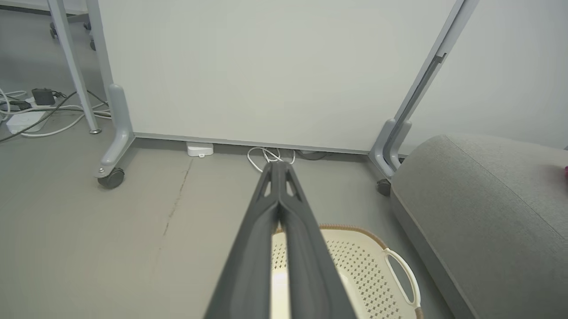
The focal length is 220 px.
What's the camera's distance to the spot at (387, 229) (centimeters)?
=> 72.4 cm
How far away from the viewer does the basket at (368, 265) sit (centimeters)?
=> 50.0 cm
In this picture, how far from the camera is the spot at (484, 50) (centimeters)?
=> 70.6 cm
Relative to the camera, is the spot at (493, 239) farther off than the spot at (389, 184)?
=> nope
What's the camera depth reading for the spot at (480, 30) (centimeters)?
=> 66.2 cm
